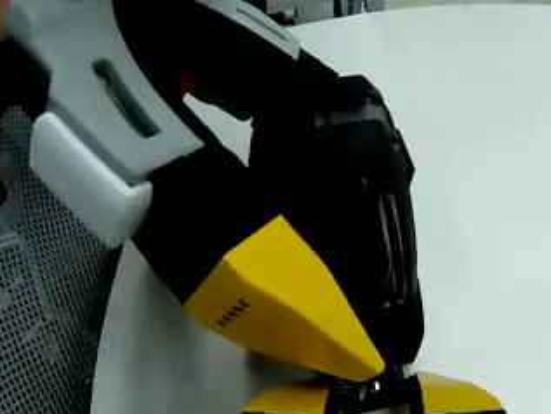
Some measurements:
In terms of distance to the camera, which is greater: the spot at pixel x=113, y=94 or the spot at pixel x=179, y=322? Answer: the spot at pixel x=179, y=322
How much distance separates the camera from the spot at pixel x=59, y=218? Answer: around 20.7 cm
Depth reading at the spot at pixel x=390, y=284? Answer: around 9.0 cm
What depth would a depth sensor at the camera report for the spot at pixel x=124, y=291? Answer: around 18.6 cm
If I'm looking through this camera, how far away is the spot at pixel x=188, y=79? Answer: around 13.5 cm
